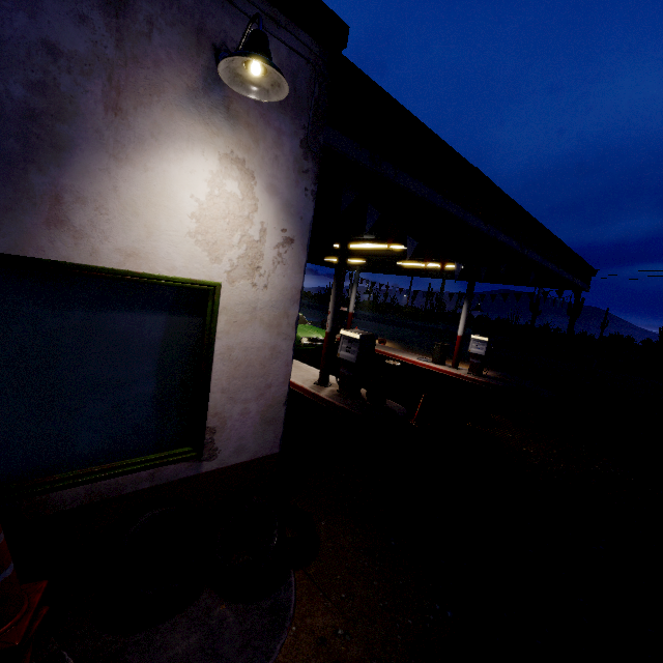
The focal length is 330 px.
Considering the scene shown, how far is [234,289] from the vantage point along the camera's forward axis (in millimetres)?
2928

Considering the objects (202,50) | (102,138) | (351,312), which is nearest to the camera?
(102,138)

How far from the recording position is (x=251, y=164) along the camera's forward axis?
2809mm

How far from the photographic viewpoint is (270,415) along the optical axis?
3.47m

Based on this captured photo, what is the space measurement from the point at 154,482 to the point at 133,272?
1.73m

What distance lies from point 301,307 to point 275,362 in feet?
114

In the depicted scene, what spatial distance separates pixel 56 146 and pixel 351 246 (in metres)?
9.12

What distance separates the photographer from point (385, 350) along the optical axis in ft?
51.2

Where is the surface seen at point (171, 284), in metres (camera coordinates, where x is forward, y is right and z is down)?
(2.57, -1.24, -0.37)

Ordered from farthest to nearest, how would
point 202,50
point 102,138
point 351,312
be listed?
point 351,312, point 202,50, point 102,138

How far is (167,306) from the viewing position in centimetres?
263

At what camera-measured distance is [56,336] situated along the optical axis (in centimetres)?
220

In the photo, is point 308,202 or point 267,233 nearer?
point 267,233

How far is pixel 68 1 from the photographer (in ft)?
6.25

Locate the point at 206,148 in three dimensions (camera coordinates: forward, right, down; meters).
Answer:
(2.55, -0.96, -1.41)

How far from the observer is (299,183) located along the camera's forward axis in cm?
317

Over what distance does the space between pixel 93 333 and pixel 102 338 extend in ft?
0.20

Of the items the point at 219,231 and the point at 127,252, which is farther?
the point at 219,231

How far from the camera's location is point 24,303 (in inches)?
81.3

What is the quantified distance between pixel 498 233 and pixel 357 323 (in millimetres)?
21614

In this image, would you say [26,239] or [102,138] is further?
[102,138]

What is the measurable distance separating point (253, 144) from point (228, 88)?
0.41 m

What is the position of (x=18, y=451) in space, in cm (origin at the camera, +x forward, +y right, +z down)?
(218, -206, 79)
